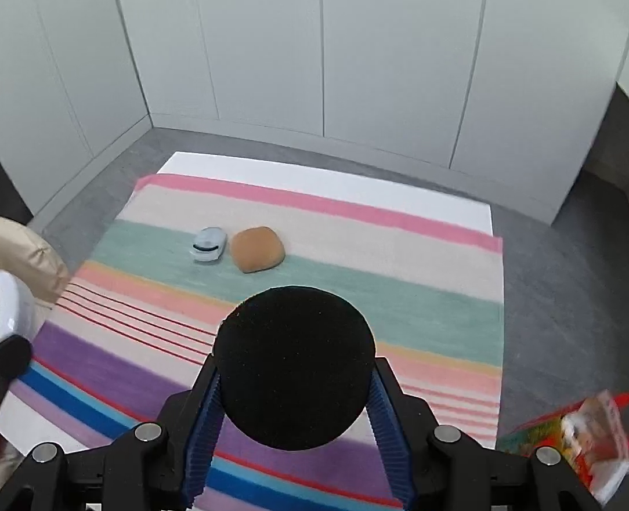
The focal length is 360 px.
Question: I want to know how far the round black puff @ (293, 369) is from the camera.
1: 10.1 cm
2: 15.7 cm
3: 6.5 cm
Answer: 1

Question: Give me the depth of the spot at (419, 54).
1: 90.8 cm
2: 53.4 cm
Answer: 1

Question: how far away is the tan cushion-shaped sponge @ (257, 250) from the small pale blue case @ (208, 245)
1: 6.4 cm
2: 3.9 cm
Answer: 1

Question: Looking at this photo, is the spot at (235, 26) or the tan cushion-shaped sponge @ (257, 250) farther from where the picture was taken?
1: the spot at (235, 26)
2: the tan cushion-shaped sponge @ (257, 250)
Answer: 1

Question: Estimate how far the spot at (353, 84) lies from the round black puff @ (293, 369) in the physical scene.
1: 177.9 cm
2: 115.3 cm
Answer: 2

Question: Which has the lower depth value, the small pale blue case @ (208, 245) or the spot at (54, 231)?
1: the small pale blue case @ (208, 245)
2: the spot at (54, 231)
Answer: 1

Question: Is the spot at (353, 84) or the spot at (33, 404) the nearer one?
1: the spot at (33, 404)
2: the spot at (353, 84)
Answer: 1

